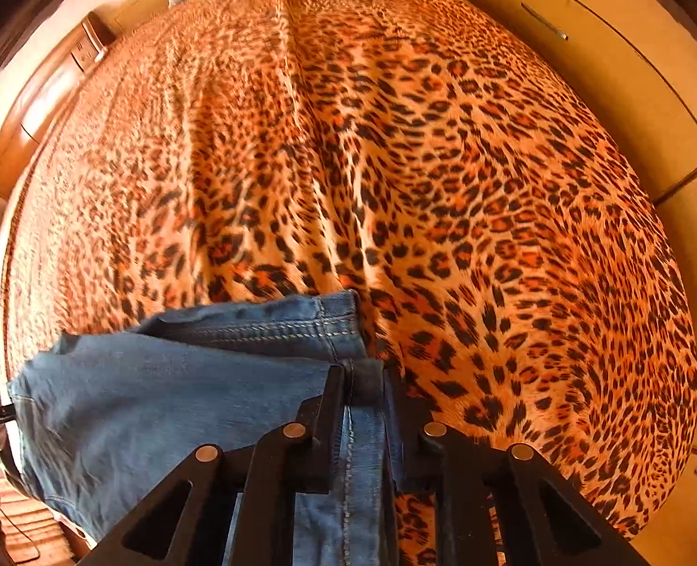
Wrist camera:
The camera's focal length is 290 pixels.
Is a leopard-print bed visible? (yes/no) Yes
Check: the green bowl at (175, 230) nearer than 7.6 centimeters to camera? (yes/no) I don't see any green bowl in this image.
In this photo, does the spot at pixel (526, 266) lie less than 7 centimeters from the point the shot was taken from? (yes/no) No
Camera distance of the spot at pixel (167, 285), in cm? Answer in a sentence. From where the picture was taken, the spot at pixel (167, 285) is about 17.1 centimeters away.
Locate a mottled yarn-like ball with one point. This photo doesn't show any mottled yarn-like ball.
